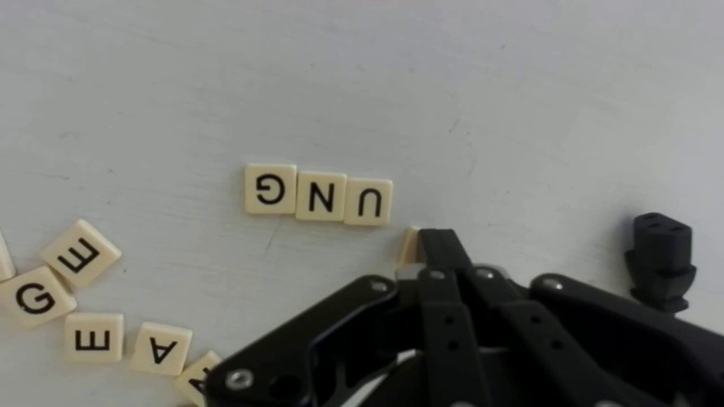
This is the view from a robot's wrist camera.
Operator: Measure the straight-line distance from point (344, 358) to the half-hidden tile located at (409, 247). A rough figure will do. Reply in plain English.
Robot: The Euclidean distance from point (344, 358) to the half-hidden tile located at (409, 247) measures 8 cm.
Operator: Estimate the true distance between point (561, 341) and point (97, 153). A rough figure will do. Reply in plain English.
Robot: As the crow flies, point (561, 341) to point (97, 153) is 15 cm.
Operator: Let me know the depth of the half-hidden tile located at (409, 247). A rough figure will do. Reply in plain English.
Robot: The picture puts the half-hidden tile located at (409, 247) at a depth of 18 cm.
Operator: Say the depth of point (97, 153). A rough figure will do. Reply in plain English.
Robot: Seen from the camera, point (97, 153) lies at a depth of 14 cm.
